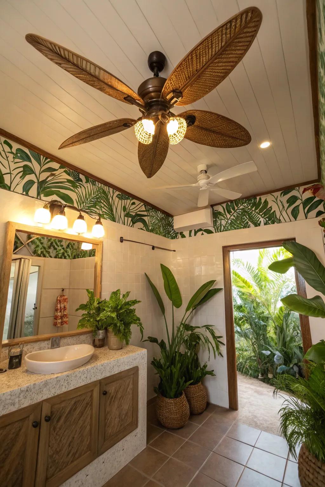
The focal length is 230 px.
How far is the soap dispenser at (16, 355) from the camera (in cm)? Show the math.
Edge pixels: (16, 344), (14, 369)
Real span ≈ 17.4 cm
Apparent span = √((16 - 14)² + (369 - 344)²) = 25 px
Depth = focal length · real span / apparent span = 230 · 17.4 / 25 = 160.1 cm
